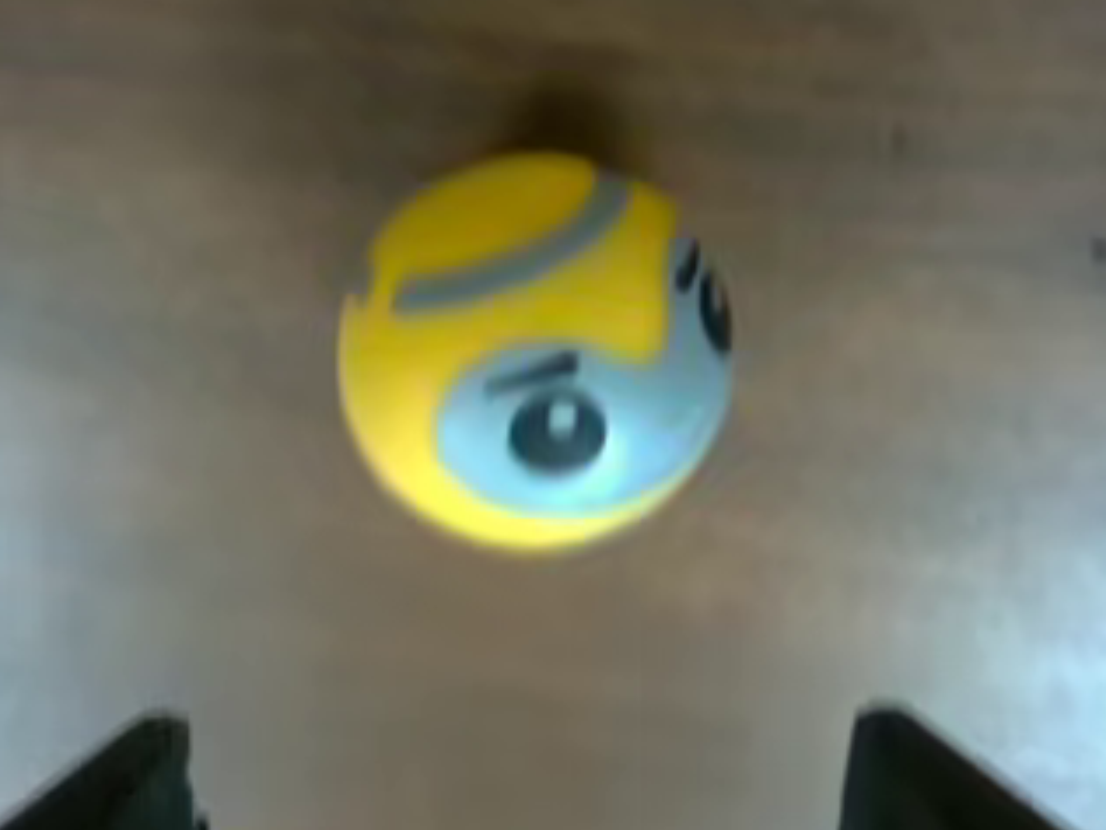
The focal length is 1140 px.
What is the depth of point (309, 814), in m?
0.252
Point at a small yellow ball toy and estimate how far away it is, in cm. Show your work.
Location: (540, 306)
Opposite edges: (535, 155), (535, 548)
Size in pixels = 548 - 155 = 393 px
True size: about 5.5 cm
Distance from the camera = focal length * true size / size in pixels = 1140 * 5.5 / 393 = 16.0 cm
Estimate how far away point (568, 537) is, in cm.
15.8
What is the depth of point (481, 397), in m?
0.147
